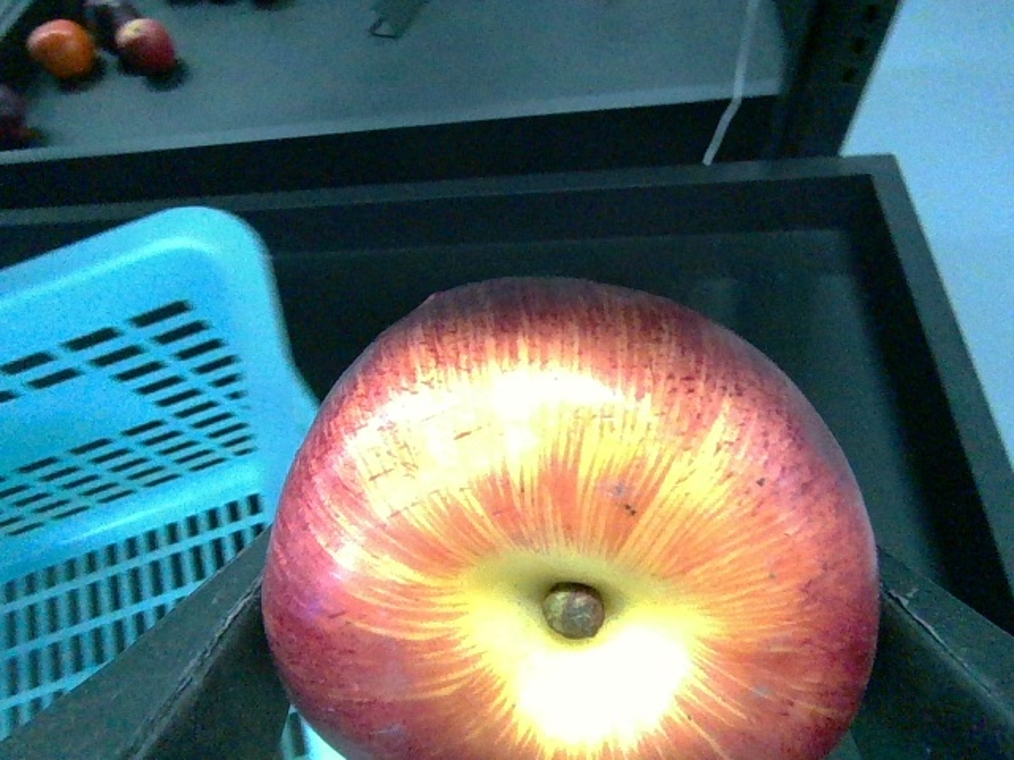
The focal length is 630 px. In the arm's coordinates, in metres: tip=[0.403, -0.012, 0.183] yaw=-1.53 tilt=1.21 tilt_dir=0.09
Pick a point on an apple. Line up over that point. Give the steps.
Apple: at (571, 524)
Spot straight below the gripper: (557, 528)
Gap right in the image ~ 0.003 m
Gap up in the image ~ -0.018 m
Image right, in the arm's axes = (cos(yaw), sin(yaw)) = (cos(-1.53), sin(-1.53)) = (0.041, -0.999)
Image up, in the arm's axes = (-sin(yaw), cos(yaw)) = (0.999, 0.041)
Move = gap right * image right + gap up * image up = 0.003 * (0.041, -0.999) + (-0.018) * (0.999, 0.041) = (-0.018, -0.004) m
New position = tip + move = (0.403, -0.012) + (-0.018, -0.004) = (0.385, -0.016) m
Distance to move = sqrt((-0.018)**2 + (-0.004)**2) = 0.018 m
Lined up already (within 0.02 m)? 0.018 < 0.02, so yes
